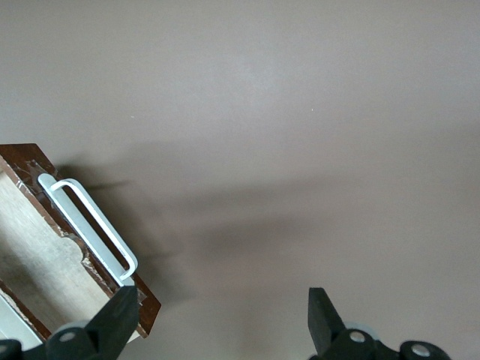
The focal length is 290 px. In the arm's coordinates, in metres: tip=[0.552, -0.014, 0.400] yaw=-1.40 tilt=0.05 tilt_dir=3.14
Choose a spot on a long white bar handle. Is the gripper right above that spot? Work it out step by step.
Long white bar handle: at (89, 226)
Spot straight below the gripper: (236, 166)
Error right in the picture ≈ -0.210 m
Error up in the picture ≈ -0.061 m
Picture right, in the arm's axes = (cos(yaw), sin(yaw)) = (cos(-1.40), sin(-1.40)) = (0.170, -0.985)
Picture up, in the arm's axes = (-sin(yaw), cos(yaw)) = (0.985, 0.170)
Move = error right × picture right + error up × picture up = -0.210 × (0.170, -0.985) + (-0.061) × (0.985, 0.170) = (-0.096, 0.196) m
Goal = tip + move = (0.552, -0.014) + (-0.096, 0.196) = (0.456, 0.182) m
Length of the move = √((-0.096)² + 0.196²) = 0.218 m
Lined up (within 0.02 m)? 0.218 ≥ 0.02, so no
